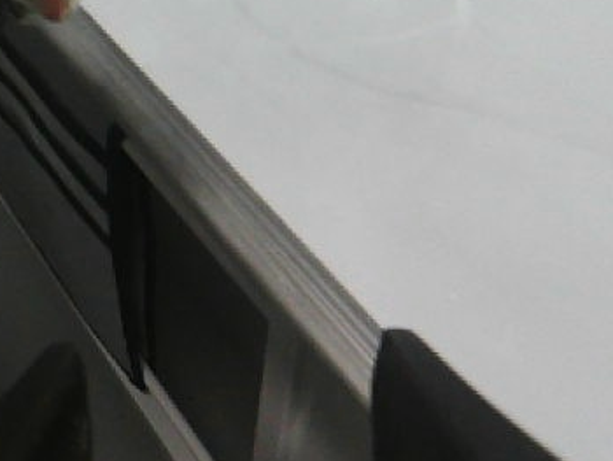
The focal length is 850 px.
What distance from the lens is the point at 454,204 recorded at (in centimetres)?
24.7

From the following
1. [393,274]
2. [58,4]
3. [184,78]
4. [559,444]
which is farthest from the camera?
[184,78]

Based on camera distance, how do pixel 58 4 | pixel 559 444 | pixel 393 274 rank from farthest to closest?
pixel 393 274
pixel 559 444
pixel 58 4

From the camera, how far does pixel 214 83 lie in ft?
0.964

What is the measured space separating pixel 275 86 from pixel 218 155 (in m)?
0.030

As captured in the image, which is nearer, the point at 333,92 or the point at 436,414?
the point at 436,414

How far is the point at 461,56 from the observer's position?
24.9 centimetres

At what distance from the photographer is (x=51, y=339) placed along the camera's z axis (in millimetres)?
1122

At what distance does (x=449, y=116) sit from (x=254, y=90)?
69mm

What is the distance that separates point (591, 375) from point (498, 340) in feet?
0.079

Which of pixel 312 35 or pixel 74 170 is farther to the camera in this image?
pixel 74 170

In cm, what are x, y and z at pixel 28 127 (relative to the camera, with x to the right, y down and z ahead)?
(-18.2, -6.7, 54.7)

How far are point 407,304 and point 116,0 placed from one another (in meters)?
0.164

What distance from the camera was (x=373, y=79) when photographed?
10.36 inches

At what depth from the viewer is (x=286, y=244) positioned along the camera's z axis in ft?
0.894

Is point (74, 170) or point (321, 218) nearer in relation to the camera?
point (321, 218)

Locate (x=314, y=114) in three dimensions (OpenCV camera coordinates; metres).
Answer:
(0.003, -0.037, 0.273)

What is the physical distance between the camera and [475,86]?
9.71 inches

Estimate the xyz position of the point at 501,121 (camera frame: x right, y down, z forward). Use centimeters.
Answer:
(5.4, -3.0, 24.2)

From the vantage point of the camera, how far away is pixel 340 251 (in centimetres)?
26.4

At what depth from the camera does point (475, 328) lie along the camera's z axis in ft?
0.793

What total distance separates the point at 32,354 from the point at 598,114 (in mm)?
1009
